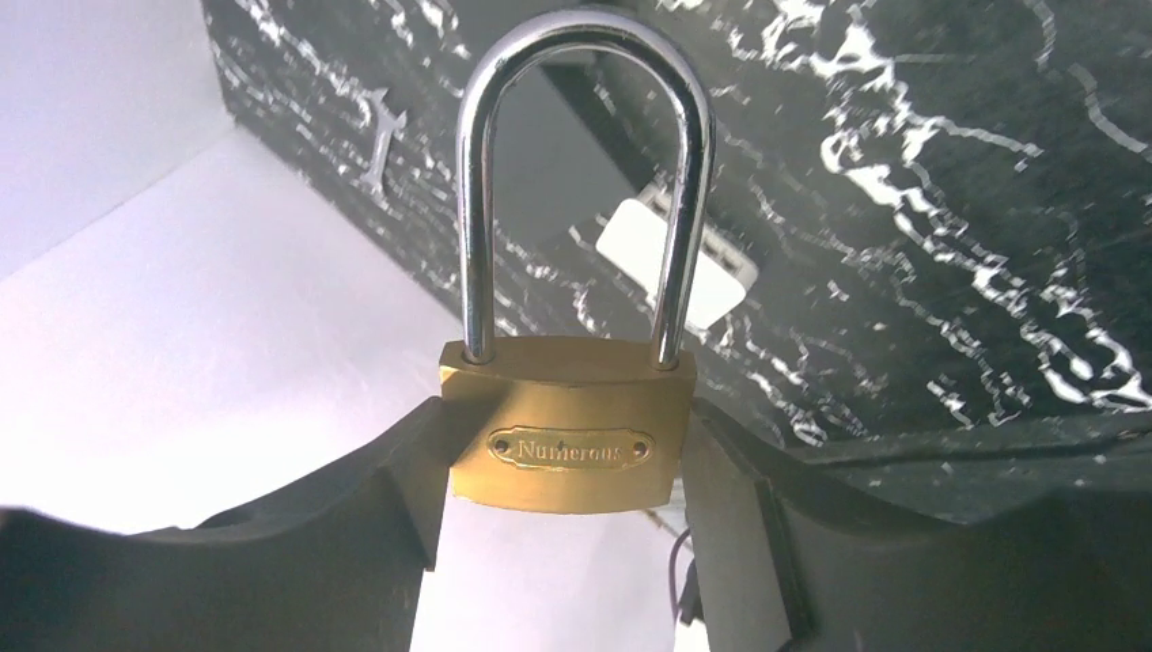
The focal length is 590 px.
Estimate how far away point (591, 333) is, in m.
0.600
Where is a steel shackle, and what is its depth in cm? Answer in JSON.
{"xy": [565, 30], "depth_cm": 9.6}
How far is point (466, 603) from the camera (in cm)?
77.3
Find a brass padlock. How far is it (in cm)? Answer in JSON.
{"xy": [573, 451], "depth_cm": 13.6}
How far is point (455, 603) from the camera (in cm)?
76.8
